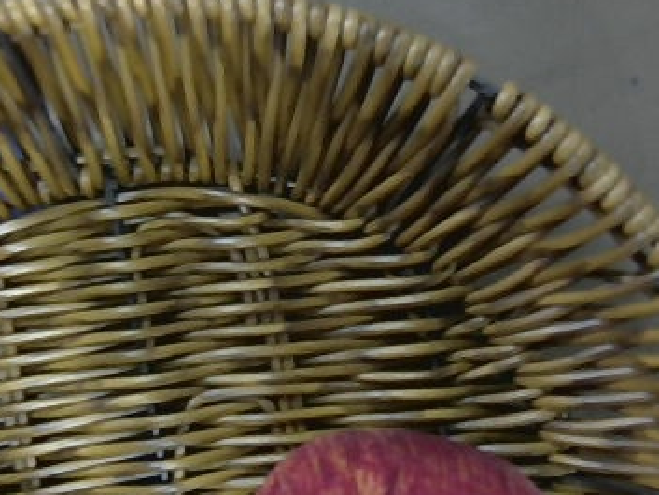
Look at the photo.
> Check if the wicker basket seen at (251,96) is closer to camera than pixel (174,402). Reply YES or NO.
YES
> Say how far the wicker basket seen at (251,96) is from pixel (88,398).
78 millimetres or so.
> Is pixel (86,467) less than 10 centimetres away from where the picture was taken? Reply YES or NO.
NO
